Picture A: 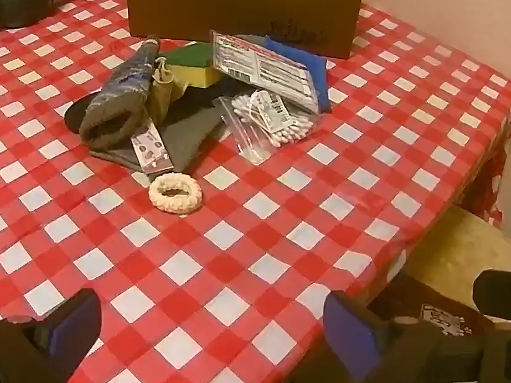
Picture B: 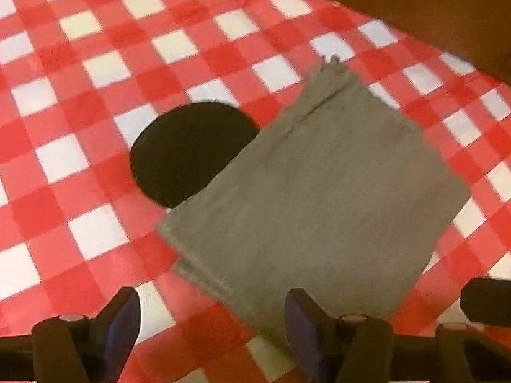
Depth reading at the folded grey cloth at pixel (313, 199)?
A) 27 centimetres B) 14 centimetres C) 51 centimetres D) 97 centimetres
A) 27 centimetres
